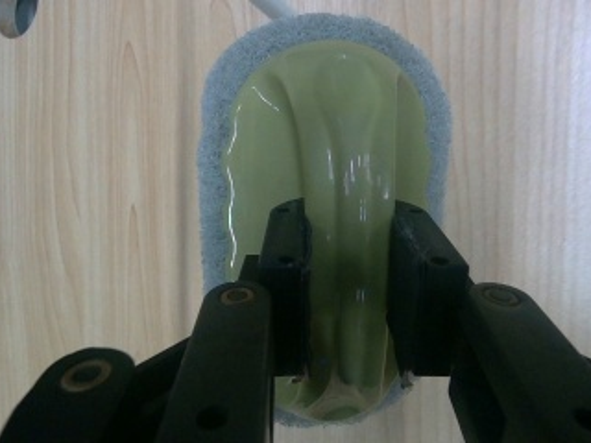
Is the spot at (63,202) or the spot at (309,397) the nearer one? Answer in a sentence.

The spot at (309,397) is the nearer one.

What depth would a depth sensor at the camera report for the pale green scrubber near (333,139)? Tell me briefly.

Somewhere near 9.5 cm.

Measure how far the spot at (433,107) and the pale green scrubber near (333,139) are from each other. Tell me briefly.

5.1 cm or so.

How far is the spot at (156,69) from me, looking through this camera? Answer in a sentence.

The spot at (156,69) sits about 23.2 cm away.

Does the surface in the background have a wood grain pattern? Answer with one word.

Yes

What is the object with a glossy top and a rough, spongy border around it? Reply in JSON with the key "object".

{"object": "scrubber"}

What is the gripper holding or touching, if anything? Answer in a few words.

The handle of a green scrubber

